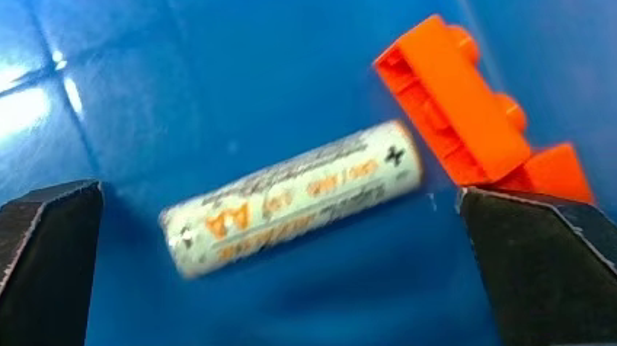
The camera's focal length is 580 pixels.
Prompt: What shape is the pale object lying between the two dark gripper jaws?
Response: It is a long, narrow cylinder.

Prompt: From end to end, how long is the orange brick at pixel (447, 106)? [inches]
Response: roughly 1.1 inches

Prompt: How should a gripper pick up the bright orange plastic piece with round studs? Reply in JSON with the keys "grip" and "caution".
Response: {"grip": "Close the jaws on two opposite flat sides", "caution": "Avoid gripping on the round studs, where it could slip"}

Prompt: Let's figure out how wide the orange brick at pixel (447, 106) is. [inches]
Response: roughly 0.6 inches

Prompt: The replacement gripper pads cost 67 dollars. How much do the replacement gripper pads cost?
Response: The replacement gripper pads cost 67 dollars.

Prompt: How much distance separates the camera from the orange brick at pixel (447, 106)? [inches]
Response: roughly 3.8 inches

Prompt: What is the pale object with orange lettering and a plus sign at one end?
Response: A battery

